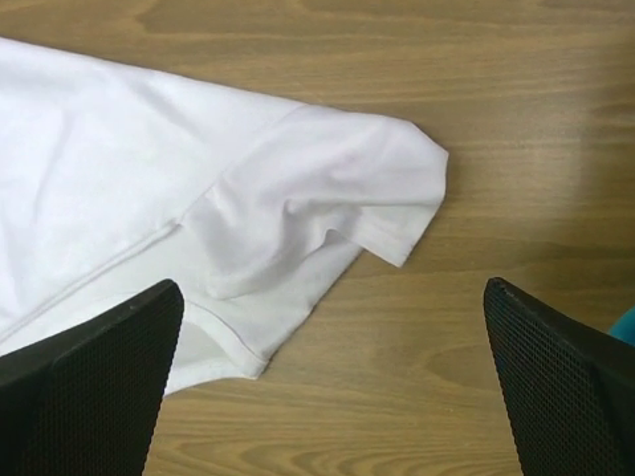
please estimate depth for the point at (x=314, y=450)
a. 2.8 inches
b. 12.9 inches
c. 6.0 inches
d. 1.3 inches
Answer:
b
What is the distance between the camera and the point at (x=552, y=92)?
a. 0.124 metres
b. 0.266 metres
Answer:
b
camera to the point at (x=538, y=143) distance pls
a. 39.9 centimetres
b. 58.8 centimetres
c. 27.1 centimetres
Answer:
c
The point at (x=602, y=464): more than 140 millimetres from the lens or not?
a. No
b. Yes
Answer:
a
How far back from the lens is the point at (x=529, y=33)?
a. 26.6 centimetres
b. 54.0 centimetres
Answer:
a
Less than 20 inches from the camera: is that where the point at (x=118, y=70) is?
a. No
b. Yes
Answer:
b
